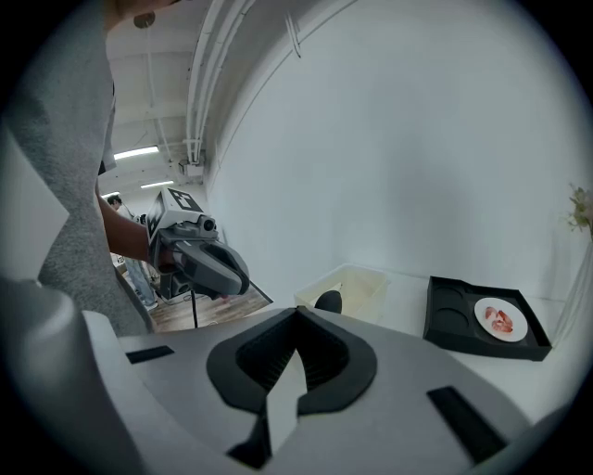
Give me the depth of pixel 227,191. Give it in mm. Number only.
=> 1943
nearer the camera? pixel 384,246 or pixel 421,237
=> pixel 421,237
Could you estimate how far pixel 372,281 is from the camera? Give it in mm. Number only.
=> 305
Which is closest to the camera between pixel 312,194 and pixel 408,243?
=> pixel 408,243
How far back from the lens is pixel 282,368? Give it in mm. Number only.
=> 81
